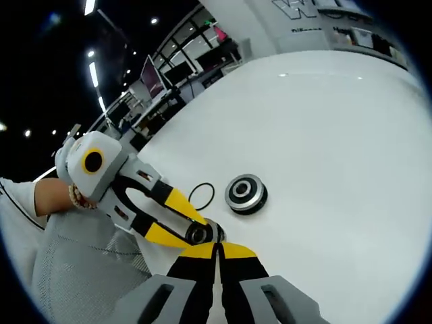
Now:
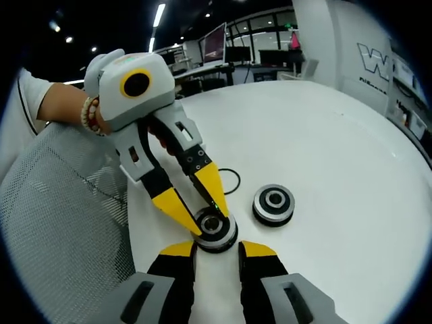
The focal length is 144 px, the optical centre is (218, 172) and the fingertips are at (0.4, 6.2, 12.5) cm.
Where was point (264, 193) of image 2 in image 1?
[231, 189]
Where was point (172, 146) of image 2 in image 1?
[144, 191]
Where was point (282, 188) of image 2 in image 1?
[244, 176]
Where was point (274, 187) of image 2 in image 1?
[237, 180]
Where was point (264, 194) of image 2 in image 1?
[231, 190]
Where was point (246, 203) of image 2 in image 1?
[224, 205]
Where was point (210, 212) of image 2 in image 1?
[194, 226]
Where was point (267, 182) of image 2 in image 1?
[231, 179]
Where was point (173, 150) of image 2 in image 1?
[147, 193]
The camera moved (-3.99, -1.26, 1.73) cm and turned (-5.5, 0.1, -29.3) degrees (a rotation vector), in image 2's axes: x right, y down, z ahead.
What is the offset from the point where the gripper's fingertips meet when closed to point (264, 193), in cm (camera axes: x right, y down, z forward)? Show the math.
Same point in image 1: (231, 189)
Lens distortion: too large to triangulate
Estimated depth ≈ 14.1 cm
Right of the camera ≈ 4.8 cm
Down from the camera ≈ 2.2 cm
Offset = (right, down, depth) - fingertips = (4.8, 2.2, 14.1) - (0.4, 6.2, 12.5) = (4.4, -4.0, 1.6) cm
Would closing now pinch that exact spot? no
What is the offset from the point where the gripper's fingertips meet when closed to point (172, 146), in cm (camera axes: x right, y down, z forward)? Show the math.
Same point in image 1: (144, 191)
Lens distortion: too large to triangulate
Estimated depth ≈ 13.5 cm
Right of the camera ≈ -4.5 cm
Down from the camera ≈ -2.6 cm
Offset = (right, down, depth) - fingertips = (-4.5, -2.6, 13.5) - (0.4, 6.2, 12.5) = (-4.9, -8.8, 1.0) cm
Would closing now pinch that exact spot? no
